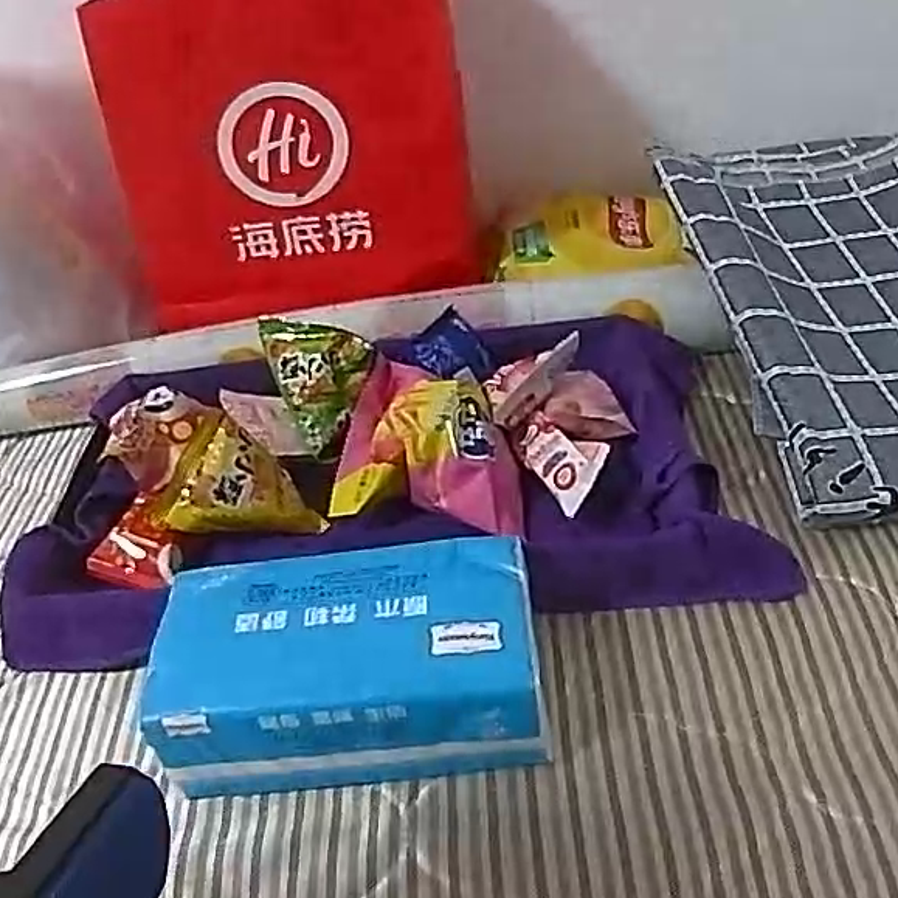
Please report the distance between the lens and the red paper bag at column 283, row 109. 531 millimeters
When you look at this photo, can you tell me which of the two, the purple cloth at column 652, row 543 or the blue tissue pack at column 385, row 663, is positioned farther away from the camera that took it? the purple cloth
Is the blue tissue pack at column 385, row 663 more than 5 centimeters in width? yep
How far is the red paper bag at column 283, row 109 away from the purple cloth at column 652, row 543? 352 millimeters
